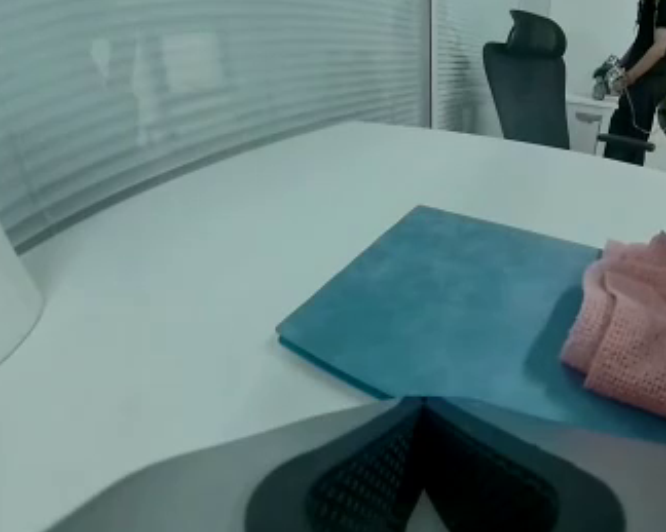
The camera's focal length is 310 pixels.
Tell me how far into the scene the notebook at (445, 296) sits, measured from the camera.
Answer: 159 mm
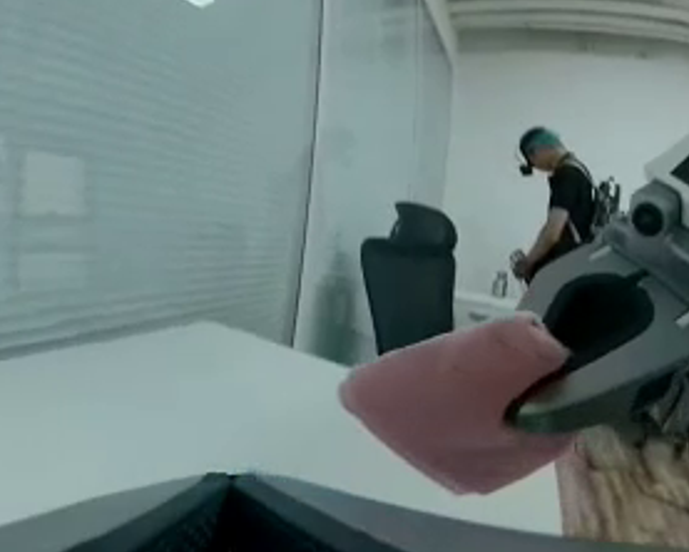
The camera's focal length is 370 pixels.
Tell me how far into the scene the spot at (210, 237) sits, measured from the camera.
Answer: 713 mm
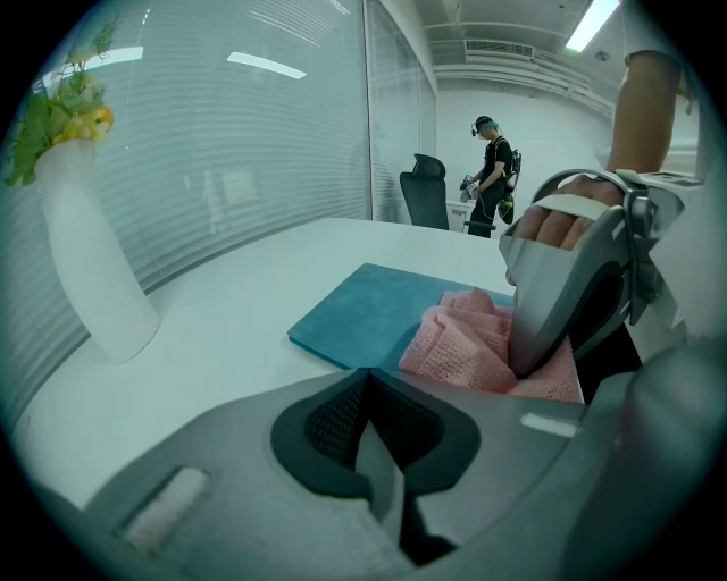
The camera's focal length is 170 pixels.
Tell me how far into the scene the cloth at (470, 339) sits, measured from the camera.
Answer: 97 mm
